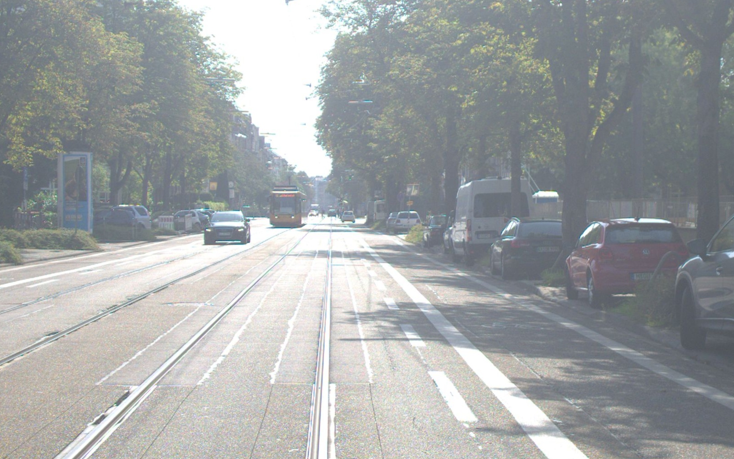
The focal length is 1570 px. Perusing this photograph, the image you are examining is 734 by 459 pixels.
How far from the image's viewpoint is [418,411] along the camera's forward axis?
11.4m

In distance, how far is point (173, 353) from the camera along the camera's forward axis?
15.7 m

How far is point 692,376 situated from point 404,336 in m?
4.13

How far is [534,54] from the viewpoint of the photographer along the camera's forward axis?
35.2 meters

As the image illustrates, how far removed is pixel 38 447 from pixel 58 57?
4509cm

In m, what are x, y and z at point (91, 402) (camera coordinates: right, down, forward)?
(-2.08, 1.29, 11.81)

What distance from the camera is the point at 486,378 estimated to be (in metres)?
13.9

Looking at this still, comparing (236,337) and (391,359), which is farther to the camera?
(236,337)

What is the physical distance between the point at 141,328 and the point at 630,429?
9.05 meters

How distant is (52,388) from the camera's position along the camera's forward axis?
500 inches

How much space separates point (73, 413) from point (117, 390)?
128 centimetres

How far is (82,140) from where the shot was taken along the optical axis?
6890 centimetres

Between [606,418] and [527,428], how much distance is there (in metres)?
0.88

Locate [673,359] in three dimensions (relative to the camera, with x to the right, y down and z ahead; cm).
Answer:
(322, 136, 1645)

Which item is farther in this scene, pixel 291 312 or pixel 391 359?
pixel 291 312

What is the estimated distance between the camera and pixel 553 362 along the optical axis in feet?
50.9

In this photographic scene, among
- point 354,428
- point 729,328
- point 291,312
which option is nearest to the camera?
point 354,428

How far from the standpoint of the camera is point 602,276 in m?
25.7

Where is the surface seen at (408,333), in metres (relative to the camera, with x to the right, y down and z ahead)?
(0.49, 1.21, 18.28)

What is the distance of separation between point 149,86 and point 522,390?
60.4 meters

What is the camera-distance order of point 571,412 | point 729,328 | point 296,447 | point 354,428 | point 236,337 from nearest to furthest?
1. point 296,447
2. point 354,428
3. point 571,412
4. point 729,328
5. point 236,337

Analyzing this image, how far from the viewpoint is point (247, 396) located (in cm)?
1222

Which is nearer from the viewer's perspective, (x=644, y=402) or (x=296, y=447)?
(x=296, y=447)
